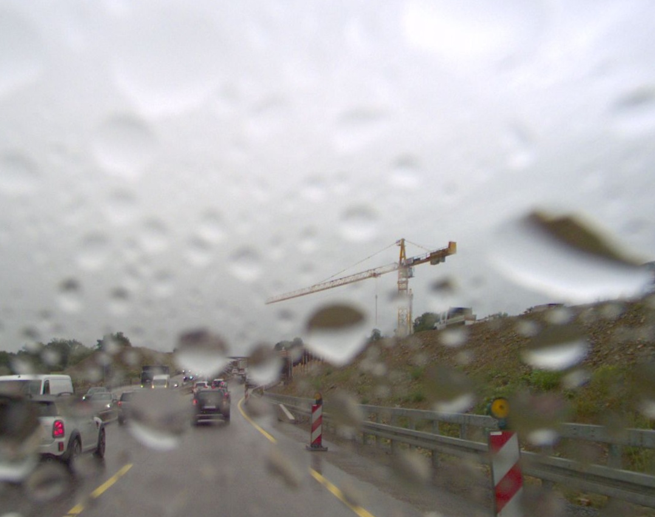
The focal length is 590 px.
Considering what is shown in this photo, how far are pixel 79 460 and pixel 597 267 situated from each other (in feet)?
27.5

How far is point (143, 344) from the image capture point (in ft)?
86.6

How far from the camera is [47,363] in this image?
32.2ft

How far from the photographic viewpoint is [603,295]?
87.6 ft

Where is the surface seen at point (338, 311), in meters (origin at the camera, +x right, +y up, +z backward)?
(0.16, -1.38, -15.74)

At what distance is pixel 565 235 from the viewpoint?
5946 mm

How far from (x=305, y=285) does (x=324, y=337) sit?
144 cm

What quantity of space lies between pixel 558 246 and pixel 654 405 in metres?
10.3

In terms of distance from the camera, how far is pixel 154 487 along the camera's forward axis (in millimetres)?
8859

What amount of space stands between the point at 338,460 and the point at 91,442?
5.47 metres

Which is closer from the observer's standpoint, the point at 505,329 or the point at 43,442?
the point at 43,442

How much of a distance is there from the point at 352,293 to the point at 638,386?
6966 mm

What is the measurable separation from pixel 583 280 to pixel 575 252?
279 mm

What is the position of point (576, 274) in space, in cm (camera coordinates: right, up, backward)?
(210, -20, -592)

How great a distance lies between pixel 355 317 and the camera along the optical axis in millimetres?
15783

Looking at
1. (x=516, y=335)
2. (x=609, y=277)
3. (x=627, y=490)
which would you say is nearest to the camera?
(x=627, y=490)

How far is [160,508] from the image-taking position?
23.3ft

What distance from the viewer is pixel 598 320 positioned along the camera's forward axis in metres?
23.7

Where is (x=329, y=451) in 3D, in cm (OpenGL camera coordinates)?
(1, -487, -1499)

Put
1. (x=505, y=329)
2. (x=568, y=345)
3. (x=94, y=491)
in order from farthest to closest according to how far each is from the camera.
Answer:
1. (x=505, y=329)
2. (x=568, y=345)
3. (x=94, y=491)

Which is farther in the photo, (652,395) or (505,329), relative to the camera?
(505,329)

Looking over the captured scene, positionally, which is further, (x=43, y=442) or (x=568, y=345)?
(x=568, y=345)

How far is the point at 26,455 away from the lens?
362 inches
